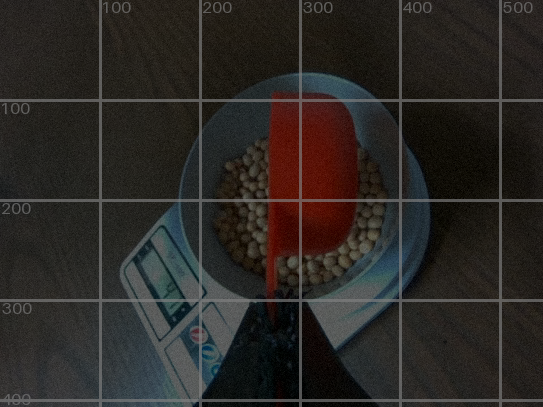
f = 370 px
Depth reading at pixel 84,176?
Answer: 35.8 cm.
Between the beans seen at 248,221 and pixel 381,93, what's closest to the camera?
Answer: The beans seen at 248,221.
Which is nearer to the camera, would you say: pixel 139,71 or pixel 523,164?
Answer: Pixel 523,164.
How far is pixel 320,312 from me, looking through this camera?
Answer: 20.5 cm.
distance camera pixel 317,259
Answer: 20.1 cm.
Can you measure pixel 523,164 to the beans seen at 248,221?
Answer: 16.6 cm.
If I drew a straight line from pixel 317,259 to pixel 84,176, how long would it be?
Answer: 26.8 cm.
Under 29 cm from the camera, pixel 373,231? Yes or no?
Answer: Yes.
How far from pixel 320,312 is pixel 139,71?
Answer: 29.8 cm.
